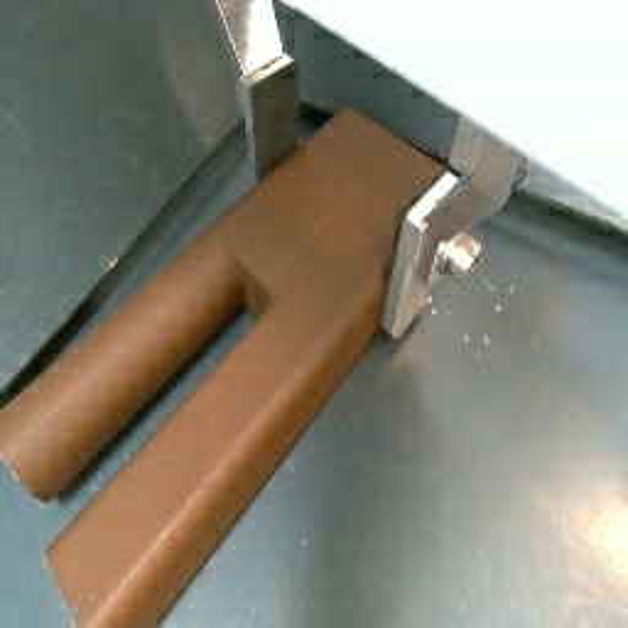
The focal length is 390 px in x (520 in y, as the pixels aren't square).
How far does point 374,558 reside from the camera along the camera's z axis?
10.7 cm

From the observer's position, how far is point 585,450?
0.119 meters

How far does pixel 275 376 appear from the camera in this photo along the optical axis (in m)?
0.120

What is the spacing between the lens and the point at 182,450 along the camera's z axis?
0.110 metres

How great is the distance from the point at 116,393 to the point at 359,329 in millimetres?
84

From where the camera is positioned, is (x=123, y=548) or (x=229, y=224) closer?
(x=123, y=548)

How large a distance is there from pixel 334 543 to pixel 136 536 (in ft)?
0.177

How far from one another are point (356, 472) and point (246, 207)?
0.087 meters

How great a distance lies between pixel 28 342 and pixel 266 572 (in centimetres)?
9.9

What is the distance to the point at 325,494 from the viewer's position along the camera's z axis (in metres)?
0.115

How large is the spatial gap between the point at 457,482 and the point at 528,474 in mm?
22

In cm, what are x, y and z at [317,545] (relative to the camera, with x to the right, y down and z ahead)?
(0.3, 4.9, 10.8)

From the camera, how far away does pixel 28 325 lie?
13.0 centimetres

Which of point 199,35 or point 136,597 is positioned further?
point 199,35

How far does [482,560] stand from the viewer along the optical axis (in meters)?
0.106

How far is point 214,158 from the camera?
184 millimetres

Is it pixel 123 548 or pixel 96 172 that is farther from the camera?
pixel 96 172

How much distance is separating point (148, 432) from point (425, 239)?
0.326 ft

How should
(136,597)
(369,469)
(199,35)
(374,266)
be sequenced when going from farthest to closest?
(199,35) → (374,266) → (369,469) → (136,597)

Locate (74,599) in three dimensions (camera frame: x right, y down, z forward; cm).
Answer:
(-5.8, 5.3, 9.5)

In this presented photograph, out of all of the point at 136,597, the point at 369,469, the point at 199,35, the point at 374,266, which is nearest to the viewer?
the point at 136,597

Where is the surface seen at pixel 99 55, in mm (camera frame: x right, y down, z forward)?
(-81, -77, 149)

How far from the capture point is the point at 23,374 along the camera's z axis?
0.428 feet
